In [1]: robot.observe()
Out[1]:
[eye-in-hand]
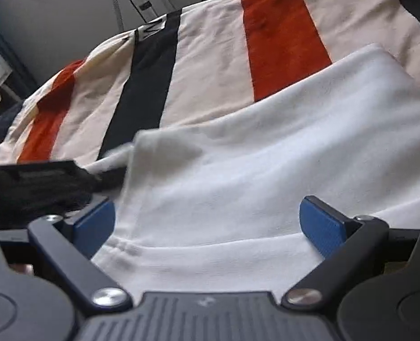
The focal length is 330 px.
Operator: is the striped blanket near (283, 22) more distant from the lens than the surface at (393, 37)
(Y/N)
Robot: Y.
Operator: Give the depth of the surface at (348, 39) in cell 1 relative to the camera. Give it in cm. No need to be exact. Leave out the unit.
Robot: 32
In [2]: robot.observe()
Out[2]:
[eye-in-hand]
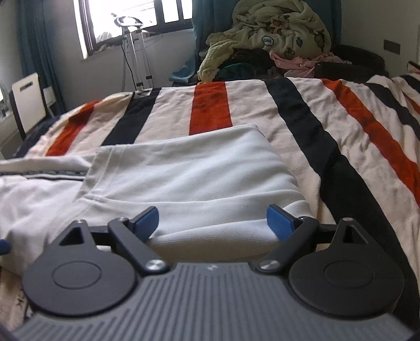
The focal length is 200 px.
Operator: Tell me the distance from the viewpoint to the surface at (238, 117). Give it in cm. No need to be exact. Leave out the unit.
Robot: 42
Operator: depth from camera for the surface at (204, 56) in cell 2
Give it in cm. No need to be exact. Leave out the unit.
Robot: 131
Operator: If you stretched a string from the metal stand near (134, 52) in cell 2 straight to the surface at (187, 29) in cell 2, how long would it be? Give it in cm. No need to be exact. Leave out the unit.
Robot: 52
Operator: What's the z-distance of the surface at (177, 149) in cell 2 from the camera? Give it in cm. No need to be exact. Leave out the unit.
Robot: 27
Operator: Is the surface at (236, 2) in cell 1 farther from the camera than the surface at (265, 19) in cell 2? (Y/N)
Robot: N.
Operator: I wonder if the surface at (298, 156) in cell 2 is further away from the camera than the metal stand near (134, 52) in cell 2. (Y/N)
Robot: N.
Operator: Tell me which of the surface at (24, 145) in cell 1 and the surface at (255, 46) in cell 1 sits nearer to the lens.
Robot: surface at (255, 46) in cell 1
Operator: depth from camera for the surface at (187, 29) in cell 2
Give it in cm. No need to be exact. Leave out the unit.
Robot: 139
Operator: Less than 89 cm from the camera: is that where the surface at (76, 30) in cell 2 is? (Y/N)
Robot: N.
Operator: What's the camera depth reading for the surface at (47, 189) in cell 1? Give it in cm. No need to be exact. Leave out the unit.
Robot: 22
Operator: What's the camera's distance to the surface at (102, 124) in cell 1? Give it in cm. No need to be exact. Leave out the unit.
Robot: 47
